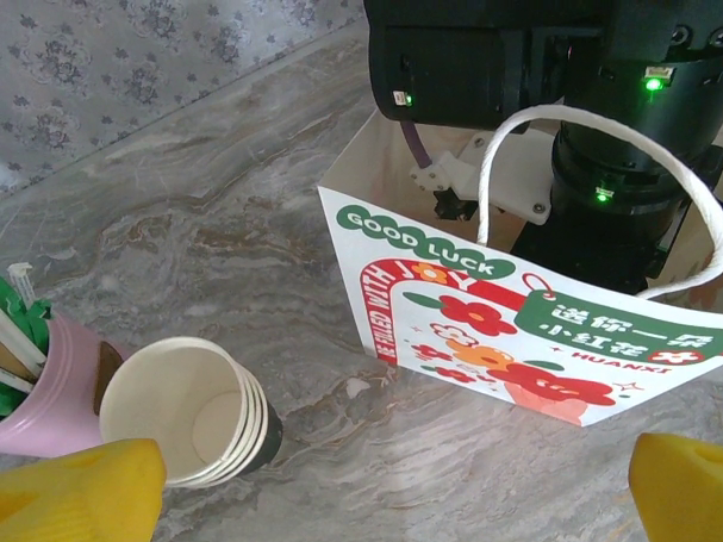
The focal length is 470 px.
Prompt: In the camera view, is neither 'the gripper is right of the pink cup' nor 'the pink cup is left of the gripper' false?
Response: yes

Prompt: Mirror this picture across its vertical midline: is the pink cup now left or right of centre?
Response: right

